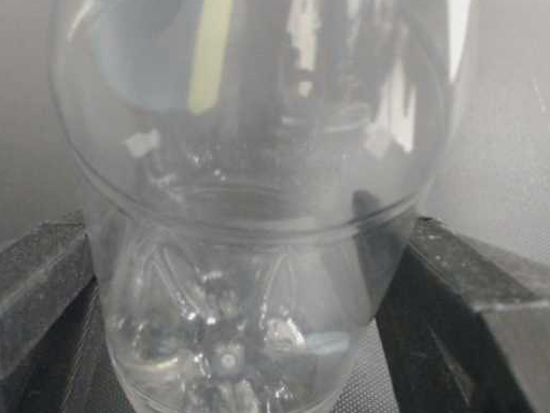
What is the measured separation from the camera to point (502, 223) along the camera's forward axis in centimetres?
17.1

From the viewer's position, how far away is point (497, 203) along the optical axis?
17.4cm

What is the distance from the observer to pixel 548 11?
0.701ft

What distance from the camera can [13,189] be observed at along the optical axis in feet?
0.541

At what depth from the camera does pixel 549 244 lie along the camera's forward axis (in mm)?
170

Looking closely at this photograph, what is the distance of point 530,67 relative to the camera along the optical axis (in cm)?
20.0

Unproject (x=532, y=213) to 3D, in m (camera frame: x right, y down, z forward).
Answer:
(0.064, 0.002, 0.174)

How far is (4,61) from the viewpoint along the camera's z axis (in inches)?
7.30

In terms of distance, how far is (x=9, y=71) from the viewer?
0.184 metres

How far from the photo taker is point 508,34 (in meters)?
0.207
